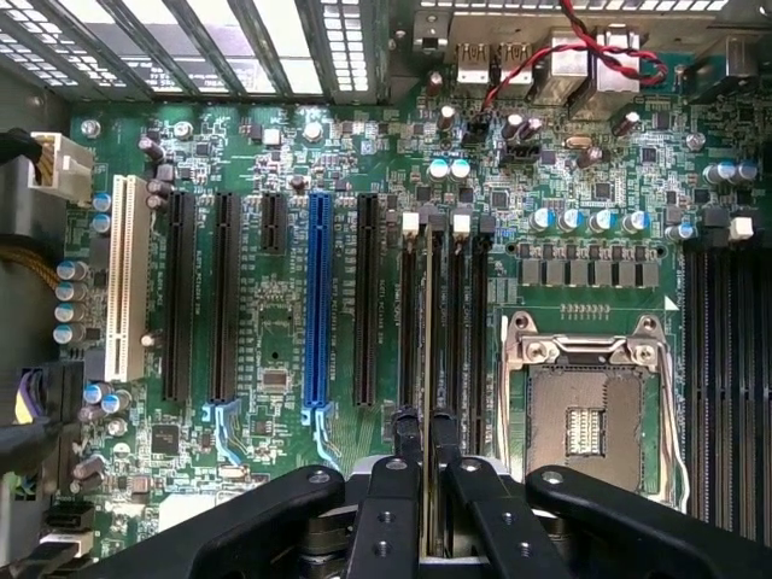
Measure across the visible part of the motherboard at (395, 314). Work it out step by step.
True size ~ 27.0 cm
Edges: (58, 332), (686, 300)
Size in pixels = sqrt((686 - 58)**2 + (332 - 300)**2) = 629 px
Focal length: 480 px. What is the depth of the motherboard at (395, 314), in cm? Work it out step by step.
Depth = focal length * true size / size in pixels = 480 * 27.0 / 629 = 20.6 cm
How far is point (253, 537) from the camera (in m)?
0.085
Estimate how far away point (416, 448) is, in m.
0.130
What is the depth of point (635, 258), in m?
0.206
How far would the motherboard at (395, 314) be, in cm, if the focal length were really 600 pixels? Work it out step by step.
Depth = focal length * true size / size in pixels = 600 * 27.0 / 629 = 25.8 cm
